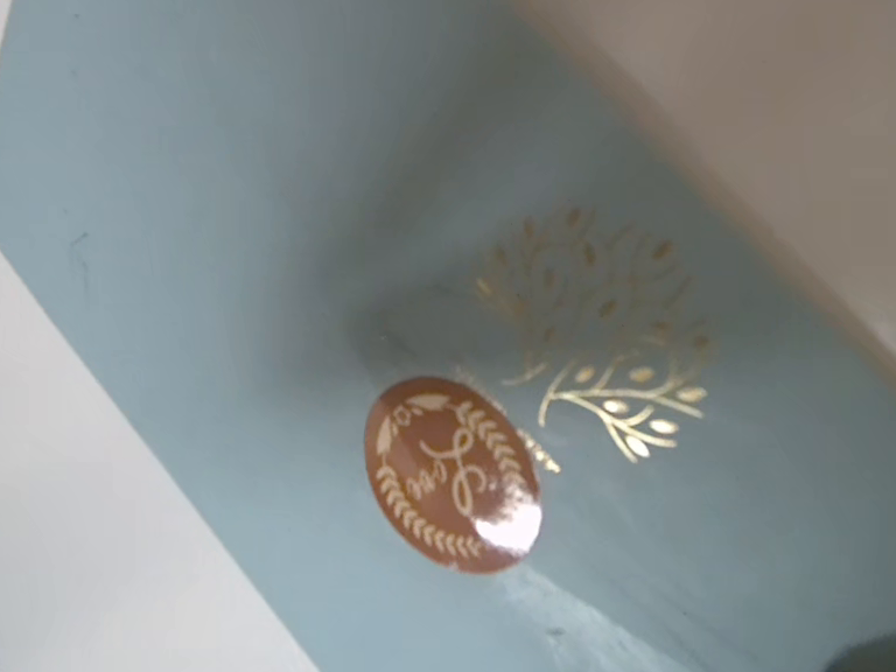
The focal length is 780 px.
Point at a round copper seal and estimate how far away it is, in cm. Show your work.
Location: (445, 452)
Opposite edges: (406, 381), (500, 570)
Span in the image = √((500 − 406)² + (570 − 381)²) = 211 px
Physical span ≈ 3.1 cm
Depth = focal length × physical span ÷ span in the image = 780 × 3.1 ÷ 211 = 11.5 cm
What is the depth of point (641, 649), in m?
0.111
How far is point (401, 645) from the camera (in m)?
0.136
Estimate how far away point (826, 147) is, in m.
0.083
